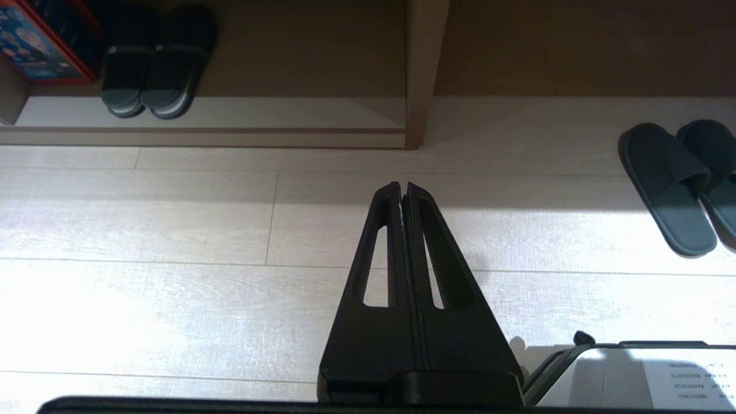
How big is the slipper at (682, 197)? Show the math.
Physical size ~ 26.7 cm
Opposite edges: (640, 124), (712, 249)
Size in the image = sqrt((712 - 640)**2 + (249 - 124)**2) = 144 px
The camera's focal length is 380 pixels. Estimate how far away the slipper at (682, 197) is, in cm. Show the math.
Distance from the camera = focal length * physical size / size in the image = 380 * 26.7 / 144 = 70.5 cm
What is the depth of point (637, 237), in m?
0.697
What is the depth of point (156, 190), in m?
0.763
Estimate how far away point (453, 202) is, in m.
0.734
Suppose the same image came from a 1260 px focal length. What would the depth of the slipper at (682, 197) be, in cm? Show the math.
Distance from the camera = focal length * physical size / size in the image = 1260 * 26.7 / 144 = 233.6 cm
